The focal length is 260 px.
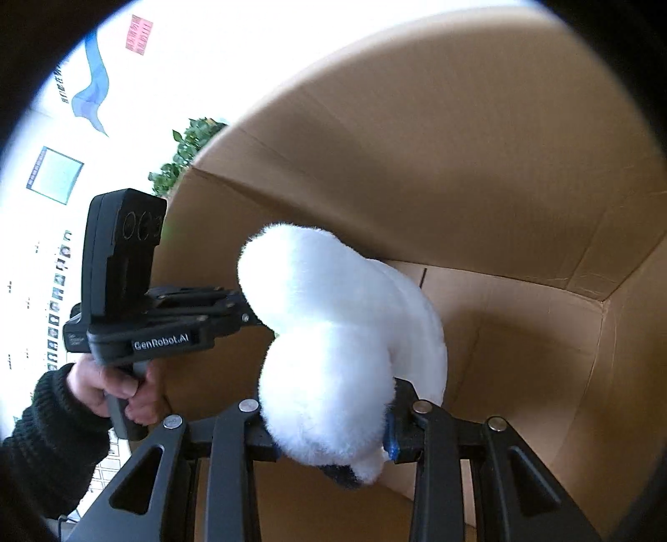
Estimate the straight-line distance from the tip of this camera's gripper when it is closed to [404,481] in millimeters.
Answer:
244

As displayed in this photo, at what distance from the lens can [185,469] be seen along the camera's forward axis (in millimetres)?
52

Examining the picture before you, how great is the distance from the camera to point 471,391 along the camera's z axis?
22.8 centimetres

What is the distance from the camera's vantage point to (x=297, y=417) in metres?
0.07

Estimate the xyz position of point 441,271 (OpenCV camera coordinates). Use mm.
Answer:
(129, -14, 287)

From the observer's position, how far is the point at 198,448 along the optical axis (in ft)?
0.20

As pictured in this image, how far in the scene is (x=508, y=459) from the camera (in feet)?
0.16

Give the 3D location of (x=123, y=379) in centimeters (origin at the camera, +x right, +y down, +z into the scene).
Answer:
(-17.2, 7.9, 14.6)

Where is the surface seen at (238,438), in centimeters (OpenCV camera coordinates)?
(-2.8, 4.6, 6.2)

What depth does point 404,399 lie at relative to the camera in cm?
8.7

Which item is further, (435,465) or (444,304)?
(444,304)

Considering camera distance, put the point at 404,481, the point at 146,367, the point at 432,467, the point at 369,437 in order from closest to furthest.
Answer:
the point at 432,467
the point at 369,437
the point at 146,367
the point at 404,481

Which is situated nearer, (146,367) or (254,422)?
(254,422)

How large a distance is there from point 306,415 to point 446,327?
0.24 m

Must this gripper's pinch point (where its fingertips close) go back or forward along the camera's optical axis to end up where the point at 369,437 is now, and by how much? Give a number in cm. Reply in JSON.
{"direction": "back", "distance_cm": 5.5}

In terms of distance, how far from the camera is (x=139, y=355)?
127 mm

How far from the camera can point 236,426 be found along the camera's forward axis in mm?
67

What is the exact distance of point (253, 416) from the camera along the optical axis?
3.00 inches

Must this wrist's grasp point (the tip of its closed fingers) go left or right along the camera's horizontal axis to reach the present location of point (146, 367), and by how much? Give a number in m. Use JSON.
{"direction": "left", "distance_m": 0.156}

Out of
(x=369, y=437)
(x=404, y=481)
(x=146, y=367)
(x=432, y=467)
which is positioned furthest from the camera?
(x=404, y=481)

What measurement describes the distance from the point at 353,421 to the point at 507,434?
0.05 meters

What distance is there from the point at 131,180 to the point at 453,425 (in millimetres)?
2344

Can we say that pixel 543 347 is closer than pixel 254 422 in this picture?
No

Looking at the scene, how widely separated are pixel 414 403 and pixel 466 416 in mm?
208

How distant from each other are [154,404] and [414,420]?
208 mm

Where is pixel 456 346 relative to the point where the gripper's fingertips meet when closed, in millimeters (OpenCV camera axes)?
(135, 33, 125)
